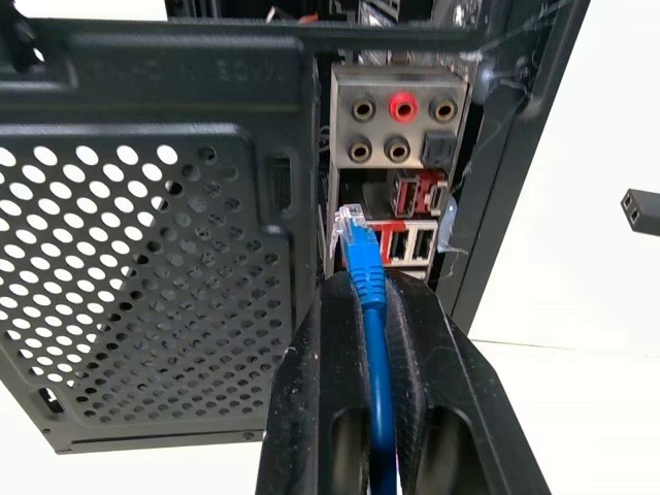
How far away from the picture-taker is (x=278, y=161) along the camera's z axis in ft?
0.39

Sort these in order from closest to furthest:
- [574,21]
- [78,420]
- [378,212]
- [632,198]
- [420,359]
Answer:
[420,359]
[574,21]
[378,212]
[78,420]
[632,198]

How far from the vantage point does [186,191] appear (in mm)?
120

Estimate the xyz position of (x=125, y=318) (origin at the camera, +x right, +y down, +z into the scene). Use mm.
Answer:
(-73, 25, 149)

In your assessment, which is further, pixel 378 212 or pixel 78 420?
pixel 78 420

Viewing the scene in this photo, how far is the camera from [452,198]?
0.446 ft

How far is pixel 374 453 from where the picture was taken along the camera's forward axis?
0.07 meters

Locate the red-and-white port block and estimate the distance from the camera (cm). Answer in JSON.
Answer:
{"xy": [406, 245], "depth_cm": 14.4}

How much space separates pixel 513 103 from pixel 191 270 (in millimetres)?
113

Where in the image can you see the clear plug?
(351, 227)

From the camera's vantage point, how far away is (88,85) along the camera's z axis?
0.330 ft

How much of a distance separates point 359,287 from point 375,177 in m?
0.07

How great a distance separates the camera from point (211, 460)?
7.89 inches

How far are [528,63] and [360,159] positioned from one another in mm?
51

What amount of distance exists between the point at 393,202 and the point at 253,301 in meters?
0.06

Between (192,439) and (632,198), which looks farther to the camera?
(632,198)

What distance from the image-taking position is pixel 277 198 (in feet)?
0.42

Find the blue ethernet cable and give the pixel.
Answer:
[369,308]

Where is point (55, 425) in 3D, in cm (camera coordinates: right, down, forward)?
(-12.3, 8.0, 18.4)

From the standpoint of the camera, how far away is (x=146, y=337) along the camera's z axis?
15.7 centimetres
